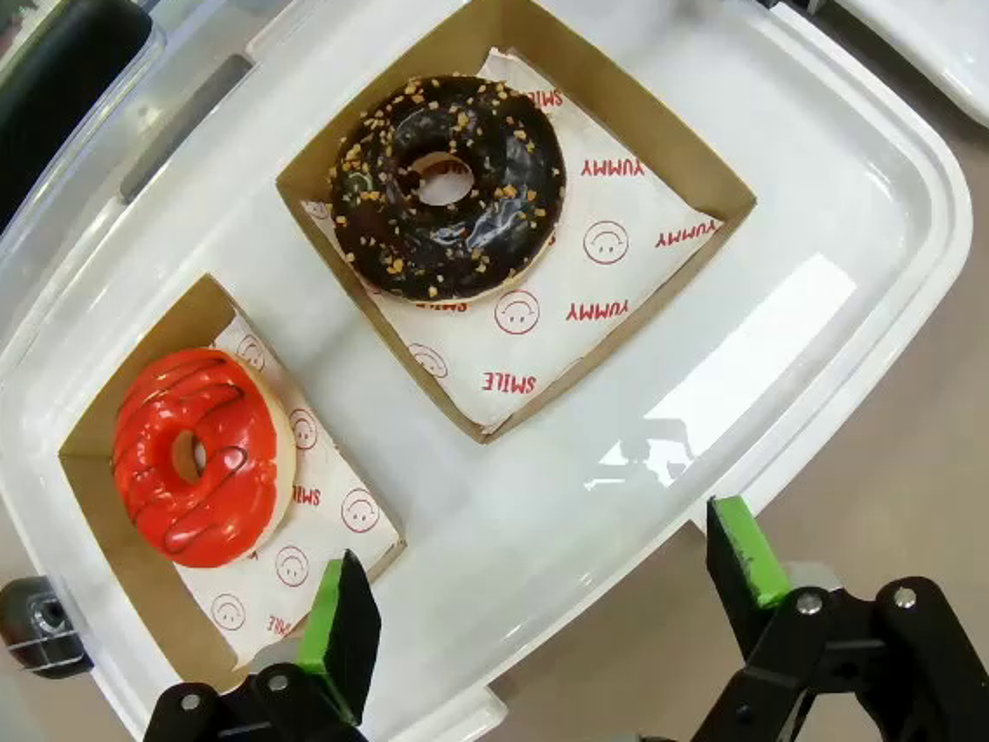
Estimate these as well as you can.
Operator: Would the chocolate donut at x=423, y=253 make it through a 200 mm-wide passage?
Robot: yes
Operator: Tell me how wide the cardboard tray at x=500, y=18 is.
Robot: The span of the cardboard tray at x=500, y=18 from edge to edge is 137 mm.
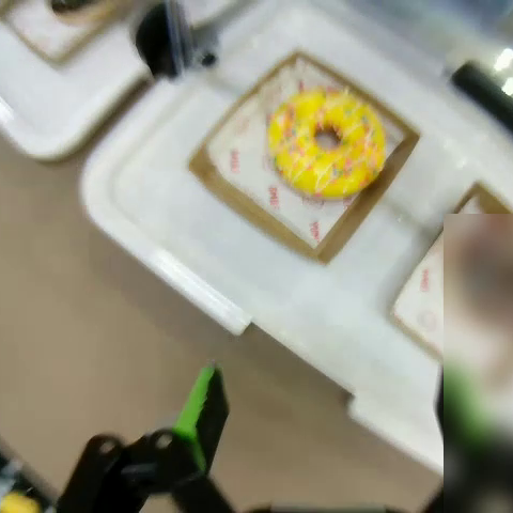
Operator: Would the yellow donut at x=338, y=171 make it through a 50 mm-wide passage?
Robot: no
